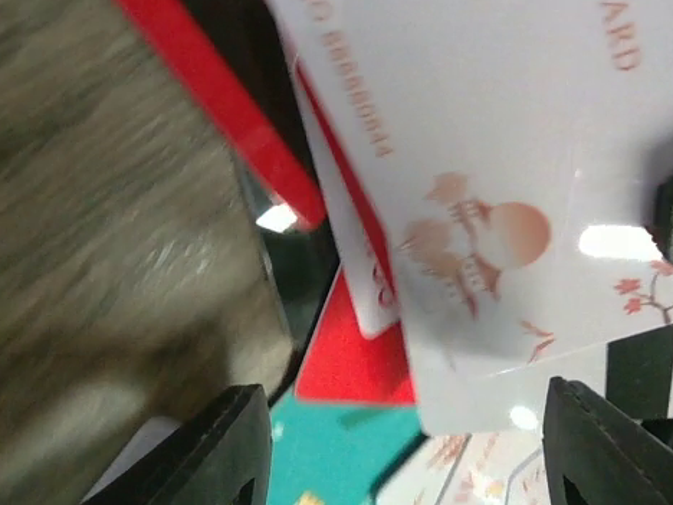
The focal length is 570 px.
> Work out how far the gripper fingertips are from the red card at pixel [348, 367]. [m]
0.020 meters
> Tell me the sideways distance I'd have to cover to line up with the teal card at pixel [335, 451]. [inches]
0.6 inches to the left
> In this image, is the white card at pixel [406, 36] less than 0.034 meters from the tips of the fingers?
no
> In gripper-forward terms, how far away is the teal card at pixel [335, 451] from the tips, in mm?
13 millimeters
